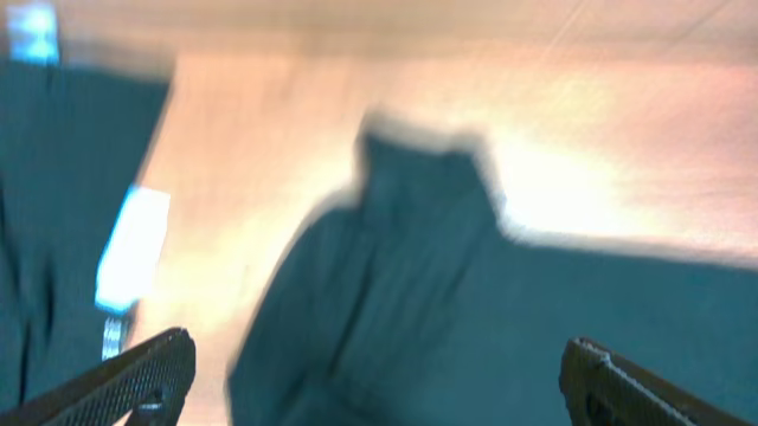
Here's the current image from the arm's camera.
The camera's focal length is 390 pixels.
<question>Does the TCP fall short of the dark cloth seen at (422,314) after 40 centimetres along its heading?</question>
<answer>no</answer>
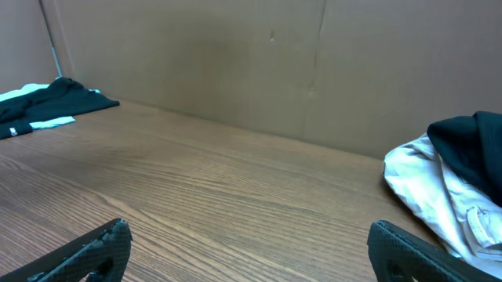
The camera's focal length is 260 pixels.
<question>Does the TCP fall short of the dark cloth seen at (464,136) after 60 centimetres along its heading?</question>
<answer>no</answer>
